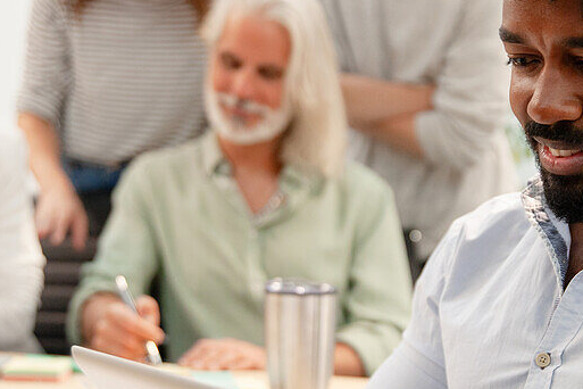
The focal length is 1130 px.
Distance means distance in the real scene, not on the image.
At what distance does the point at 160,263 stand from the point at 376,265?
45cm

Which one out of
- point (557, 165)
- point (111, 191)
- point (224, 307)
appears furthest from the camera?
point (111, 191)

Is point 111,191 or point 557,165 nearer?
point 557,165

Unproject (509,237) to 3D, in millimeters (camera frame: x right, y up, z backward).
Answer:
(255, -50, -1319)

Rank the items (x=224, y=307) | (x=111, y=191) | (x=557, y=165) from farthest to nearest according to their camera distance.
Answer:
1. (x=111, y=191)
2. (x=224, y=307)
3. (x=557, y=165)

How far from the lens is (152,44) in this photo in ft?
9.12

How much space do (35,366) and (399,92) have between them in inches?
47.6

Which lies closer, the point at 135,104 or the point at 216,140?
the point at 216,140

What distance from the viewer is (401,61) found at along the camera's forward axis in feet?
8.91

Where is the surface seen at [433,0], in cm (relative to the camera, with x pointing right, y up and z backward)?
(33, 45, -265)

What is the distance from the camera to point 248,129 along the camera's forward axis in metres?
2.27

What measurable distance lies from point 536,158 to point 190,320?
3.87 feet

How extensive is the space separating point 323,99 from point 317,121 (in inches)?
1.8

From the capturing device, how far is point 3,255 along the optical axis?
237 centimetres

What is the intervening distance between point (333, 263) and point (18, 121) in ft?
3.52

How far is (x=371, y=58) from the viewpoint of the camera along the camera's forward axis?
9.03 feet

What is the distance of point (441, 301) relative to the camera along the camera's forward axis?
132 cm

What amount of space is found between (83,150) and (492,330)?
5.88 feet

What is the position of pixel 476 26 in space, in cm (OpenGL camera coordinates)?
(43, 39, -260)

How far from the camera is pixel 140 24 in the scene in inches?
110

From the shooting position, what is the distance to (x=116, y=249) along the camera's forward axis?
2229mm

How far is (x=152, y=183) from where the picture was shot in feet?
7.61

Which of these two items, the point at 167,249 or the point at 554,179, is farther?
the point at 167,249
